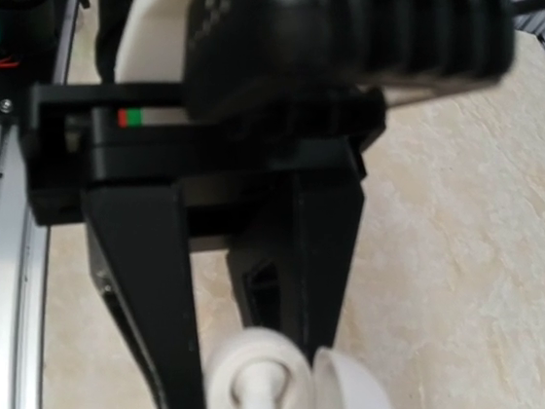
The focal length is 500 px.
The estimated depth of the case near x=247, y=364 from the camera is 103 millimetres.
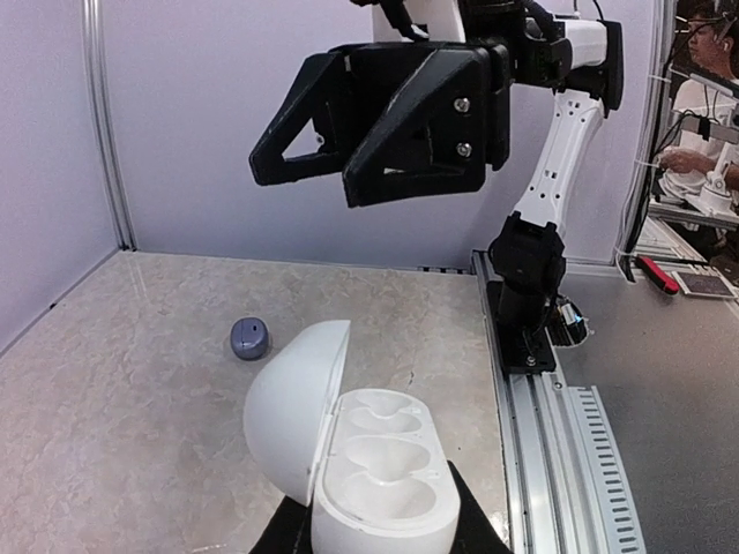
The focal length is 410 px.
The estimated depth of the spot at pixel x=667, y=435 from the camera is 350 millimetres.
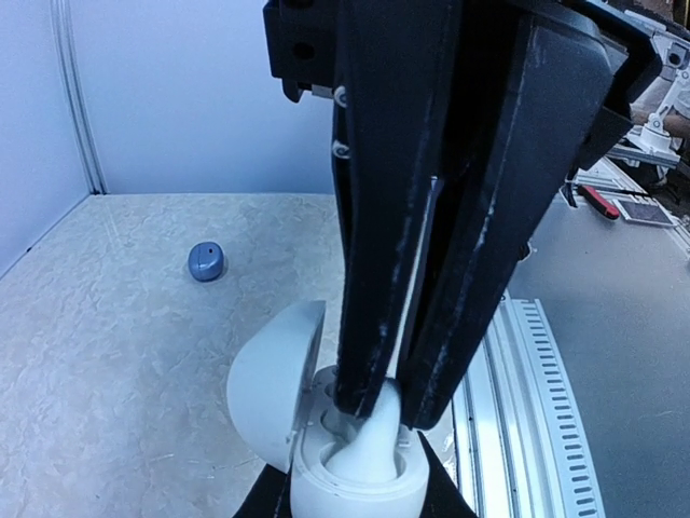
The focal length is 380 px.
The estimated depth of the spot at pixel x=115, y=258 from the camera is 510 millimetres.
